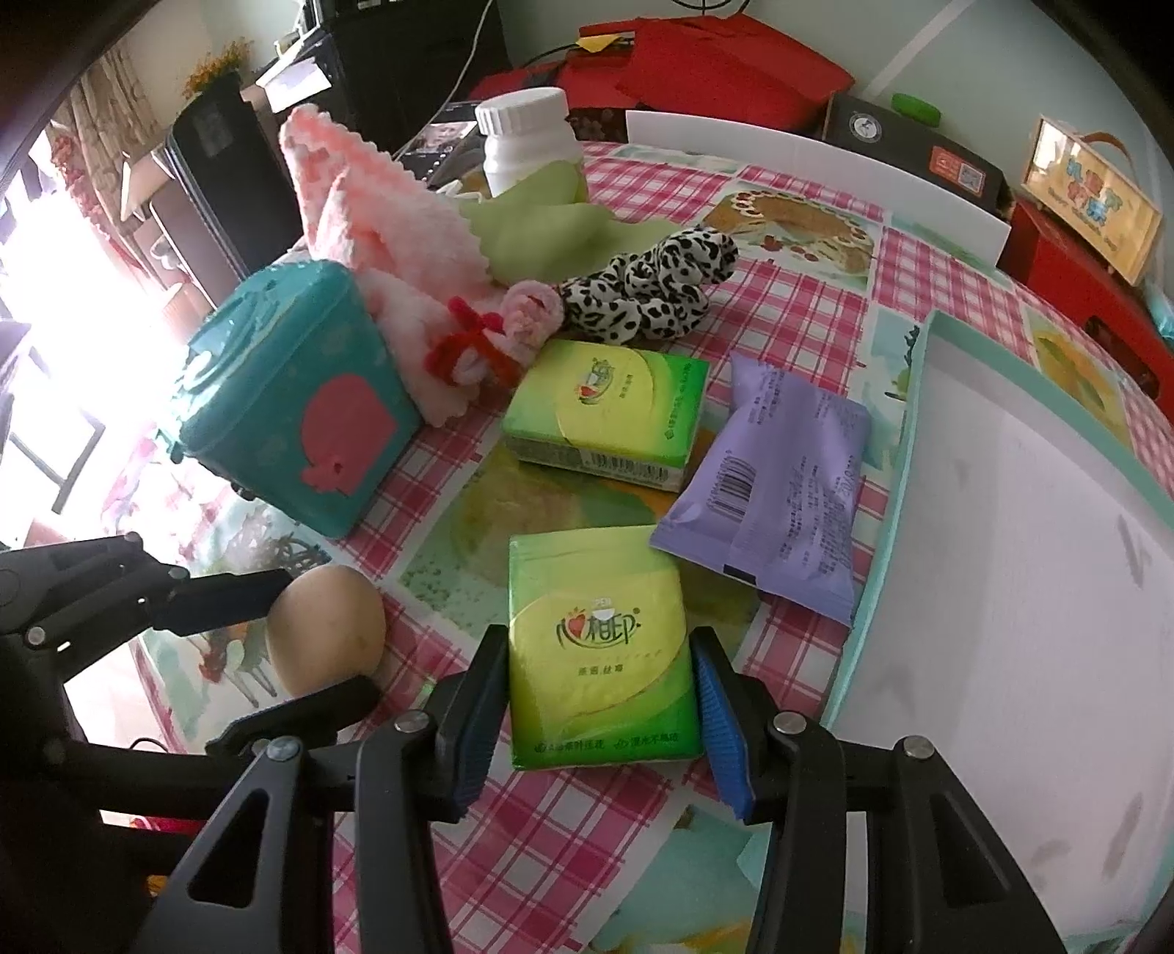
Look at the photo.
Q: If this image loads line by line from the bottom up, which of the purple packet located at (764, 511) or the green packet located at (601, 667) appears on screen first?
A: the green packet
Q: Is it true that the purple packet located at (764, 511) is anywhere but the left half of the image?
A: yes
